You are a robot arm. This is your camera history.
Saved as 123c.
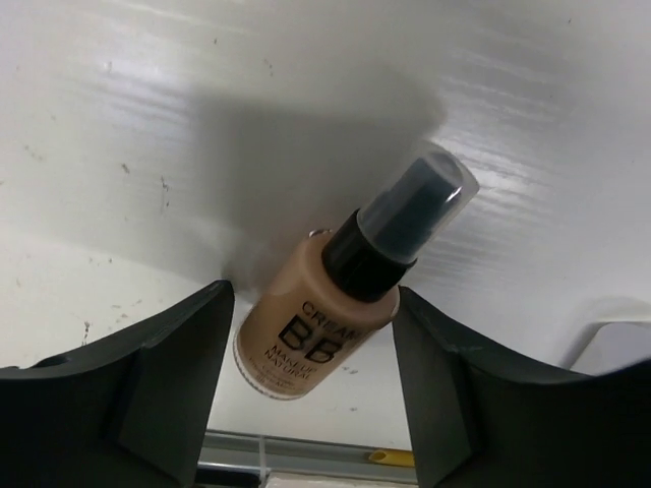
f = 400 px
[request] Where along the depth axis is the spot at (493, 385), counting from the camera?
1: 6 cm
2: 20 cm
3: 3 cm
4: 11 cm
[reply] 1
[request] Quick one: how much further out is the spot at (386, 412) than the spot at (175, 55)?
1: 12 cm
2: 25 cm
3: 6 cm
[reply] 1
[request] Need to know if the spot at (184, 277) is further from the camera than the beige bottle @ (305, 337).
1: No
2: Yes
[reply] 2
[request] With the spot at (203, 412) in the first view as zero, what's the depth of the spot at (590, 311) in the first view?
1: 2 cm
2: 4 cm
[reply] 2
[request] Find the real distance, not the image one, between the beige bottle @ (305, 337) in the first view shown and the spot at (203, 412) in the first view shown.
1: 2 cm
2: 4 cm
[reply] 2
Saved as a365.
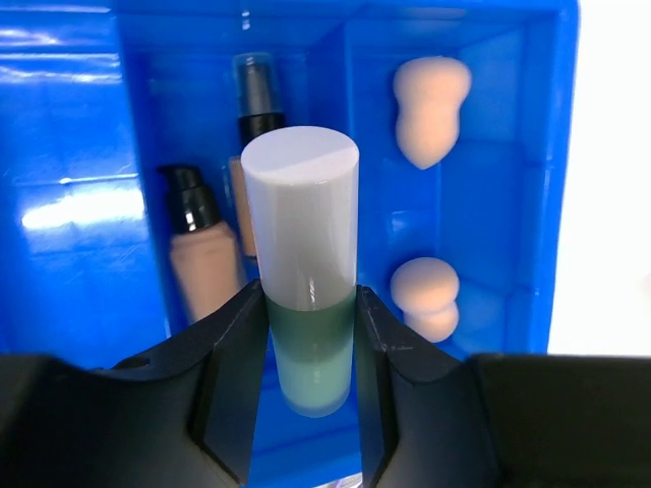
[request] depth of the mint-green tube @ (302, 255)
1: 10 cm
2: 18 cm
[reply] 1
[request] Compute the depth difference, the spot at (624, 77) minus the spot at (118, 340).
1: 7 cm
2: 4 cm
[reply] 1
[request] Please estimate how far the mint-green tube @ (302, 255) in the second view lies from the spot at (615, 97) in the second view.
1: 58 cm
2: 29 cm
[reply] 2
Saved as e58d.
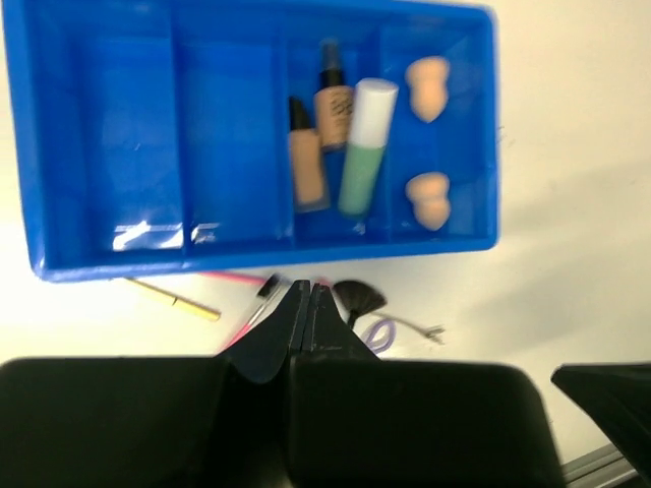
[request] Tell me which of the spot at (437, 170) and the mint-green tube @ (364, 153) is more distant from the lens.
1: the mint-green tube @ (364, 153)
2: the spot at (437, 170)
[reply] 2
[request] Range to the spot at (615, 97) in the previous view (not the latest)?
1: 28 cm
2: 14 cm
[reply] 1
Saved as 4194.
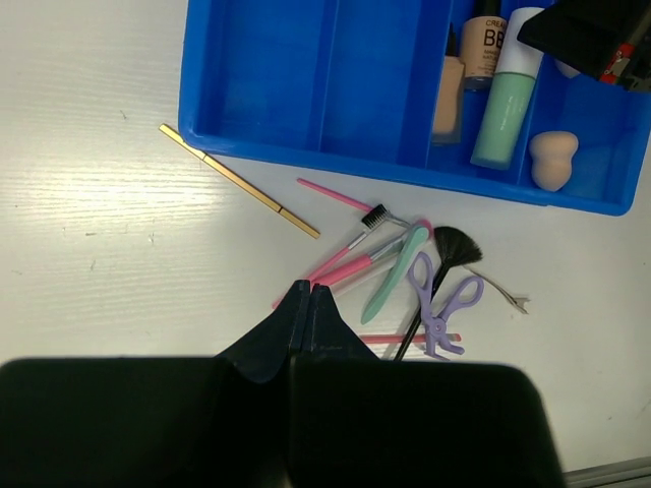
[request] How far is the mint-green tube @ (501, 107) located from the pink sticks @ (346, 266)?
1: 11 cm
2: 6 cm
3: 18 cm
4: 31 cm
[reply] 3
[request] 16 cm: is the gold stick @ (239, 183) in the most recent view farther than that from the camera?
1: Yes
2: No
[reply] 1
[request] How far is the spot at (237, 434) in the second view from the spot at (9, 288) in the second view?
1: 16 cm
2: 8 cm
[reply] 1
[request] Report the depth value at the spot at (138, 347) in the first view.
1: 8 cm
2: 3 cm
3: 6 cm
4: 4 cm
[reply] 1
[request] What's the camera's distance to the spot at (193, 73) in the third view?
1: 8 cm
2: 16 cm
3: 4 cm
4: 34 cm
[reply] 4
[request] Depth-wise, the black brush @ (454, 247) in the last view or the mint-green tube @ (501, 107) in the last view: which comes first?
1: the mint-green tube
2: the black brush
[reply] 1
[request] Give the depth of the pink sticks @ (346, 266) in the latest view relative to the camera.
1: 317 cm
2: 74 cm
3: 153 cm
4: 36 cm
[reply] 4
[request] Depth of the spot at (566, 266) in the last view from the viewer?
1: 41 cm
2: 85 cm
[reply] 1
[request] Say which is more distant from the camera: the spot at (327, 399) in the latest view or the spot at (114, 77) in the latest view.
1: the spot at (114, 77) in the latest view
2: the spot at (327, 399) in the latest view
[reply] 1
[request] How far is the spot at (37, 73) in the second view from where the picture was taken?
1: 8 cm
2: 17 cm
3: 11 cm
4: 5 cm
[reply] 2
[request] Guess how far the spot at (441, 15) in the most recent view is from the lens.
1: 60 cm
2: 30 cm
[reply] 2
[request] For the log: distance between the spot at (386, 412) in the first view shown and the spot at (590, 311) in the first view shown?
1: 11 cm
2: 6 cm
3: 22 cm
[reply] 1
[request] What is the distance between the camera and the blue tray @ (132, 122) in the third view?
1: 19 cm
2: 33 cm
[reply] 2
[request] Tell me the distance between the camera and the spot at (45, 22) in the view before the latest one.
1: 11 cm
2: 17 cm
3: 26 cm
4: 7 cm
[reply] 3
